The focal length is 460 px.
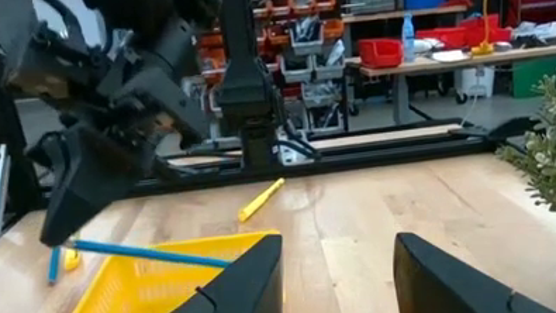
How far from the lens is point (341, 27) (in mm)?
2197

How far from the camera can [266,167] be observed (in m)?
0.699

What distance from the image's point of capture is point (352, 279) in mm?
418

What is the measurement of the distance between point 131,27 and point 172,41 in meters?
0.032

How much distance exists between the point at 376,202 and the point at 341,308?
0.220 metres

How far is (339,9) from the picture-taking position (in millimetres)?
2209

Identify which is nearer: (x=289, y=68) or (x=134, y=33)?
(x=134, y=33)

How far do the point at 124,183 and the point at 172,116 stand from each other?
7.2cm

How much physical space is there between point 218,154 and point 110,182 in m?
0.488

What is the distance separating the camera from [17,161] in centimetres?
67.1

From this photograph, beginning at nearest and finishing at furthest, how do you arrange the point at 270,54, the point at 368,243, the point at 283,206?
1. the point at 368,243
2. the point at 283,206
3. the point at 270,54

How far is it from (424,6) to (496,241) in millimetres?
3868

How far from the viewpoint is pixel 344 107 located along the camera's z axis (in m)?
2.342

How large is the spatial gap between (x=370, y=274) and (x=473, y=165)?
0.325 metres

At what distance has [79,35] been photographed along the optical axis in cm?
31.6

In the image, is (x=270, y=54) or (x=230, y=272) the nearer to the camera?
(x=230, y=272)

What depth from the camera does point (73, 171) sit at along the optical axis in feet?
0.995

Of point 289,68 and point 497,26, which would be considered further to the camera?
point 497,26

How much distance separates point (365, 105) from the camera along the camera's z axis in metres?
3.832

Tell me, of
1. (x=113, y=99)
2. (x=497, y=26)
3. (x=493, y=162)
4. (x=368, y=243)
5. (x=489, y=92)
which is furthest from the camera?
(x=489, y=92)

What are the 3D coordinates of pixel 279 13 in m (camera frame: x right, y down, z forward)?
(0.009, -0.672, 2.168)

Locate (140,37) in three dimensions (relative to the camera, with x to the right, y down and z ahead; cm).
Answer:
(-10.4, -9.0, 35.0)

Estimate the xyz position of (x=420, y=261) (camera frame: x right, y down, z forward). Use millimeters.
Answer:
(27, 20, 85)
